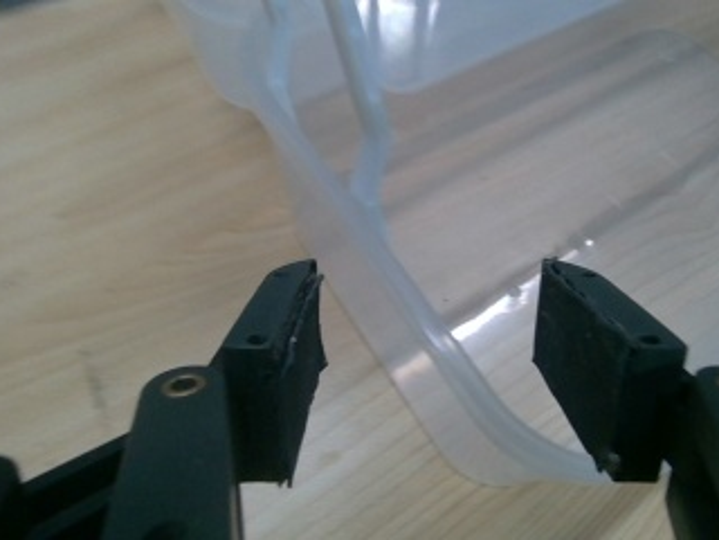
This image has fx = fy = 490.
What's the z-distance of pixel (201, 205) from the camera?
25.4 cm
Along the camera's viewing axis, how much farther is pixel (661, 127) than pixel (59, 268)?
4.9 cm
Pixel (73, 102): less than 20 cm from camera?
nope
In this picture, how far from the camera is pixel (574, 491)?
19.0 cm
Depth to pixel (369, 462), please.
19.5 cm
